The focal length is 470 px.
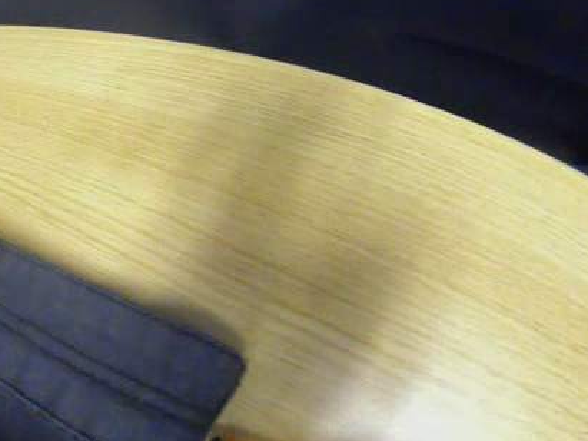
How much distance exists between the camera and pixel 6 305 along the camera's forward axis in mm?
150

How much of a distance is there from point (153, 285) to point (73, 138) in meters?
0.10

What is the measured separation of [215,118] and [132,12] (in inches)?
14.79

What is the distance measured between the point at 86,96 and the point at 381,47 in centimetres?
53.8

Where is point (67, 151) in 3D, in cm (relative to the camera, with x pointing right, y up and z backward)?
(-10.7, 4.1, -20.3)

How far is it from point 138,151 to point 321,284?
106 mm

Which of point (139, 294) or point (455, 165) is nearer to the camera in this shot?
point (139, 294)

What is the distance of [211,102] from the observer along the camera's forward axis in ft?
0.70

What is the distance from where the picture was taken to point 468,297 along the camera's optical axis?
0.579ft

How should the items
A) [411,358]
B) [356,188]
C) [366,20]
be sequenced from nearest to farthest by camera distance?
[411,358] → [356,188] → [366,20]

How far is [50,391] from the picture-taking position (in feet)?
0.45

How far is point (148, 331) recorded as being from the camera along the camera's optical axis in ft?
0.50

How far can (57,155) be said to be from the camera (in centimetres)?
20.2

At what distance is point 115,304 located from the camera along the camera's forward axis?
0.16m

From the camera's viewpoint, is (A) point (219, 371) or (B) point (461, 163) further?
(B) point (461, 163)

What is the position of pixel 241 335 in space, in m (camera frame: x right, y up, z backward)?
(-0.018, -0.048, -0.168)

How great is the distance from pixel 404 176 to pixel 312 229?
0.164 ft

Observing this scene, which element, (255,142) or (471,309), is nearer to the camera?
(471,309)

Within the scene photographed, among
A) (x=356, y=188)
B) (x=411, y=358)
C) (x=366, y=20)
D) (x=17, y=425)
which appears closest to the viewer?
(x=17, y=425)

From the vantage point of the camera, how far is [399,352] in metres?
0.17

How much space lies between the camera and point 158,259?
0.590ft

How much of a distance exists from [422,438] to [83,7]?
52.2 centimetres

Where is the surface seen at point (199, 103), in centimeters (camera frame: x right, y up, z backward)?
(-4.2, 6.3, -21.3)
